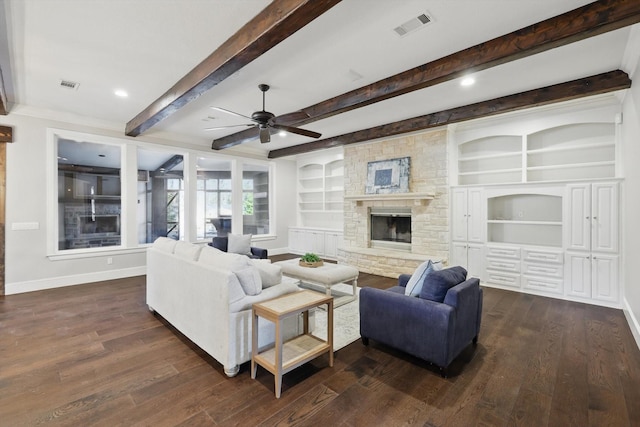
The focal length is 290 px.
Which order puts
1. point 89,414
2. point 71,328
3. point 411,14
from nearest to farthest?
point 89,414
point 411,14
point 71,328

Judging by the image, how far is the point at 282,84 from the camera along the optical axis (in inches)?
152

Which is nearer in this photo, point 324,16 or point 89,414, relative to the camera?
point 89,414

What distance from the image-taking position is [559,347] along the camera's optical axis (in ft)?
9.68

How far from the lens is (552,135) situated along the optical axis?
484 centimetres

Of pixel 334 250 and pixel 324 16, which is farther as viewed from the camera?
pixel 334 250

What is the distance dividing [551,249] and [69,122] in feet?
27.1

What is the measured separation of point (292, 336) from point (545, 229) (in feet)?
15.6

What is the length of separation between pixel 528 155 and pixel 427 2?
12.8 ft

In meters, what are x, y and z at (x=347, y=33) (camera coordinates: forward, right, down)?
(2.73, 0.26, -1.67)

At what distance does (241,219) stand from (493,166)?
5.83 meters

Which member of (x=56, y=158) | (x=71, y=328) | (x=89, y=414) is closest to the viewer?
(x=89, y=414)

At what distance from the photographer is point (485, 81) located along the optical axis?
3754 millimetres

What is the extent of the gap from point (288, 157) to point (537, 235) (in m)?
6.26

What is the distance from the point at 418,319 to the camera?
8.32ft

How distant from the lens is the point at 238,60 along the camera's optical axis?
279 cm

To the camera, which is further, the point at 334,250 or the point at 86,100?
the point at 334,250

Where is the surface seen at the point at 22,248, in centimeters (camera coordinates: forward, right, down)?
(474, -479, 56)

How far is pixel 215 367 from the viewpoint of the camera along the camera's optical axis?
101 inches

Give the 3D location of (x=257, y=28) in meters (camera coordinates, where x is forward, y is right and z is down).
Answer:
(2.45, -0.52, -1.54)

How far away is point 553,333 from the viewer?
10.7ft

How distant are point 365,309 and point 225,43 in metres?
2.94

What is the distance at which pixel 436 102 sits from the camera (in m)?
4.52
